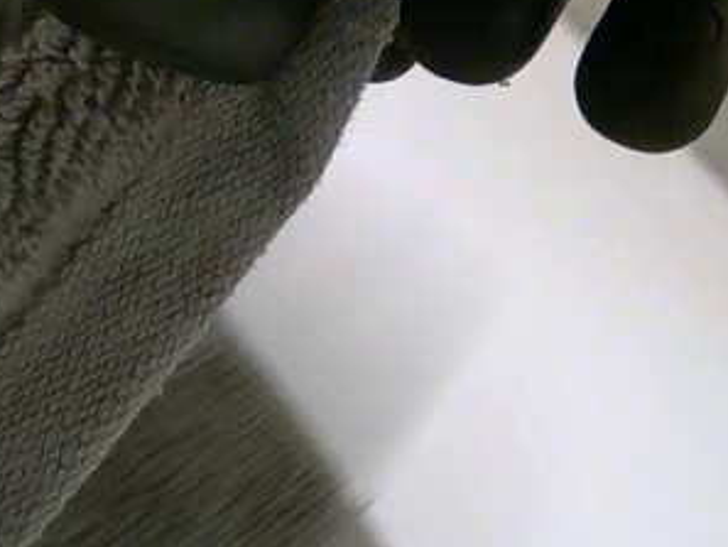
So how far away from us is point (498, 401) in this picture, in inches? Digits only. 11.9
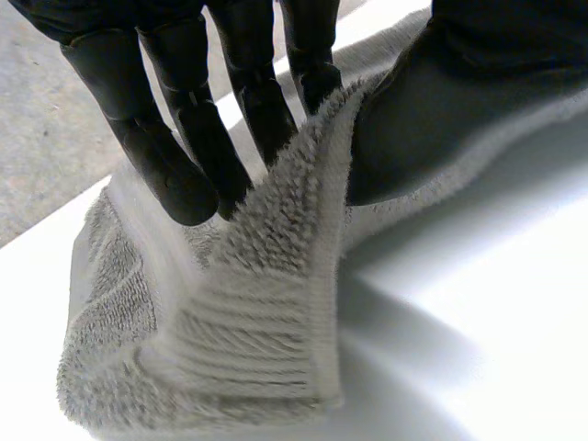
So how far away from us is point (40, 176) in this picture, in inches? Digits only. 21.5
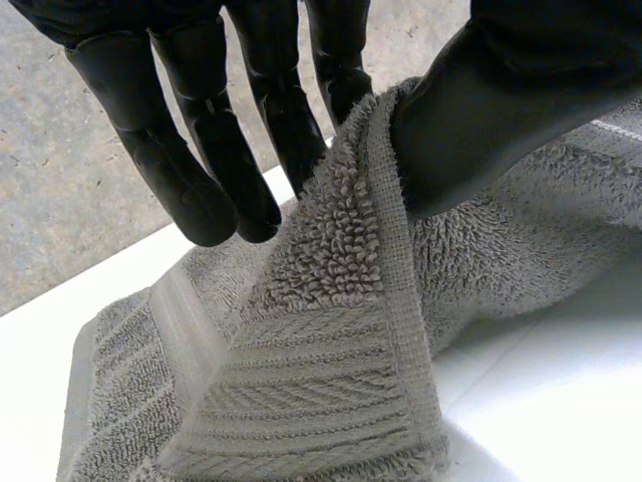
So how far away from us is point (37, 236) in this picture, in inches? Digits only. 20.8
